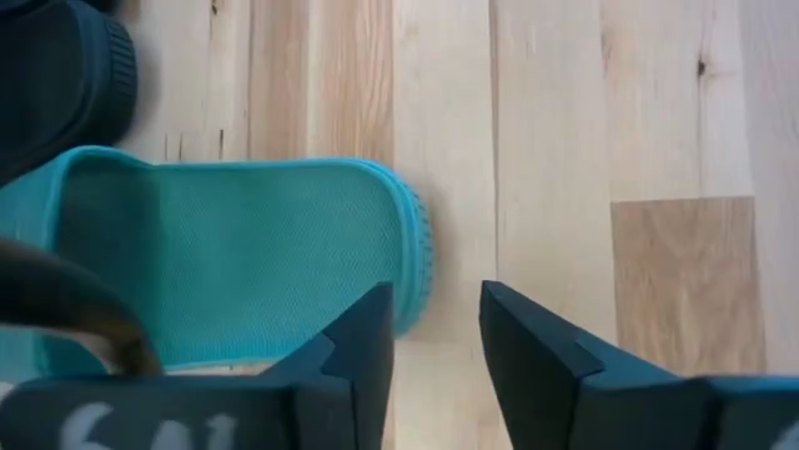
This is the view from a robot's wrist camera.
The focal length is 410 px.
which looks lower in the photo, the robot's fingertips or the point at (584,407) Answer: In the photo, the point at (584,407) appears lower than the robot's fingertips.
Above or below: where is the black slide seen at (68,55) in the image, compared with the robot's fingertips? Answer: In the image, the black slide seen at (68,55) is above the robot's fingertips.
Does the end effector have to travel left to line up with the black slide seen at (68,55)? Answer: Yes
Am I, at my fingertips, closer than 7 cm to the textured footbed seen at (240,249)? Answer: No
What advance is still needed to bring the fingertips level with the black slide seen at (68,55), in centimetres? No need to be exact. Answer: 14 cm more.
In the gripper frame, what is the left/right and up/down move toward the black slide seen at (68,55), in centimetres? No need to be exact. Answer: The gripper should go 19 cm to the left and 7 cm up.
